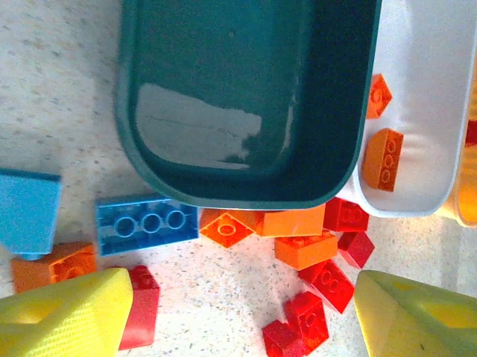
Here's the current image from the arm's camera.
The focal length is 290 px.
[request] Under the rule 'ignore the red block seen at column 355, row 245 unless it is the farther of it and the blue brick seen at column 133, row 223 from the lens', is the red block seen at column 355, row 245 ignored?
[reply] no
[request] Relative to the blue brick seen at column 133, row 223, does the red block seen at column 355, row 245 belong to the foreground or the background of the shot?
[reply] the background
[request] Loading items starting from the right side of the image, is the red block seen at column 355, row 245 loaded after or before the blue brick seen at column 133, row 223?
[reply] before
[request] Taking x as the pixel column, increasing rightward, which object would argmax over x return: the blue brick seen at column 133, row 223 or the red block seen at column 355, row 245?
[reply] the red block
